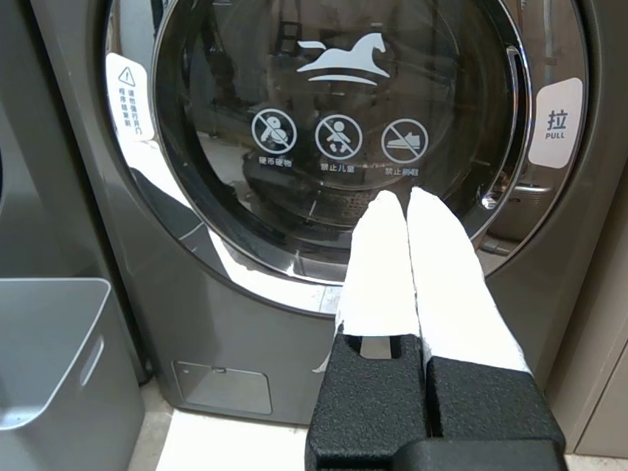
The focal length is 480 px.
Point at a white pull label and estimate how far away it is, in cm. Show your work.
Pixel: (558, 110)
Edge pixels: (550, 167), (562, 81)
Size in pixels = sqrt((562 - 550)**2 + (167 - 81)**2) = 87 px
Real size ~ 9.3 cm
Depth = focal length * real size / size in pixels = 480 * 9.3 / 87 = 51.3 cm
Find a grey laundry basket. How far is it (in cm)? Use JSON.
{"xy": [18, 407], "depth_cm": 86.4}
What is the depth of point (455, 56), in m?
0.50
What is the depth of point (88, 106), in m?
0.55
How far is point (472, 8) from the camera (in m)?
0.47
